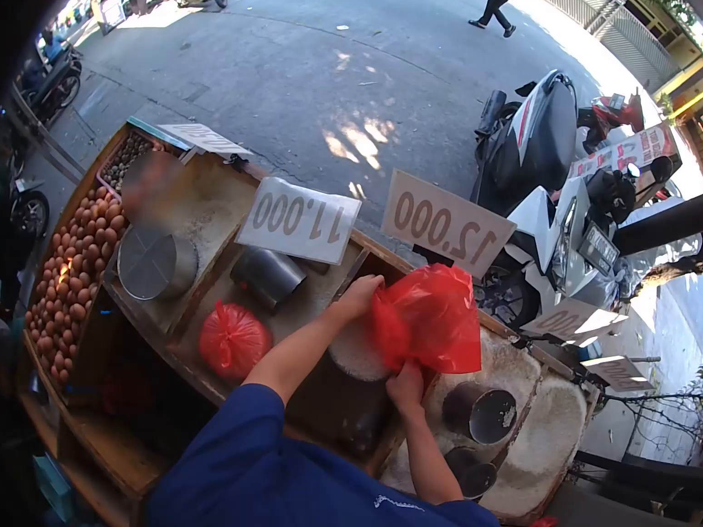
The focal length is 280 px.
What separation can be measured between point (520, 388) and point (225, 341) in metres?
0.741

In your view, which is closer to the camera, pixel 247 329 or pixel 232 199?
pixel 247 329

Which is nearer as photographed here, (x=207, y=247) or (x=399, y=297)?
(x=399, y=297)

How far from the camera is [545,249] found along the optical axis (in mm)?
862

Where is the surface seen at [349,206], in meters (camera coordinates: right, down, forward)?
(-0.005, -0.107, 0.522)

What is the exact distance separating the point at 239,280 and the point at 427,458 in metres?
0.550

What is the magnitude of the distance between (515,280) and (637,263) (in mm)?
849

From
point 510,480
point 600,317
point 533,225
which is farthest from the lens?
point 533,225

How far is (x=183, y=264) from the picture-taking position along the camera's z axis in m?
0.681

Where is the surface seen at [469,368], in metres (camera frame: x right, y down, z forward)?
(0.254, 0.232, 0.546)

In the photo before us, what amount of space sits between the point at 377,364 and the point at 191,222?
638mm

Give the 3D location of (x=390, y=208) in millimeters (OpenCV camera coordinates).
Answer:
(70, -104, 514)

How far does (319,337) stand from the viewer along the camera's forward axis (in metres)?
0.451

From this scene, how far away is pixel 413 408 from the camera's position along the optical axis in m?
0.504

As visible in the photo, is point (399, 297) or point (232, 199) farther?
point (232, 199)

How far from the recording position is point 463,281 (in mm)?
547

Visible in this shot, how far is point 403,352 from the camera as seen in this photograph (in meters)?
0.597

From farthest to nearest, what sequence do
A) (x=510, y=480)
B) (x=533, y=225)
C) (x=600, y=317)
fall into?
(x=533, y=225), (x=510, y=480), (x=600, y=317)

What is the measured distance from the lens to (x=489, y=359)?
620 mm

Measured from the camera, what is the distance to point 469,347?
1.773 ft

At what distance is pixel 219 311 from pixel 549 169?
4.820ft

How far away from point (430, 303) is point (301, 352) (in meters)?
0.286

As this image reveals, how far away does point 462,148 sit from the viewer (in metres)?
1.785
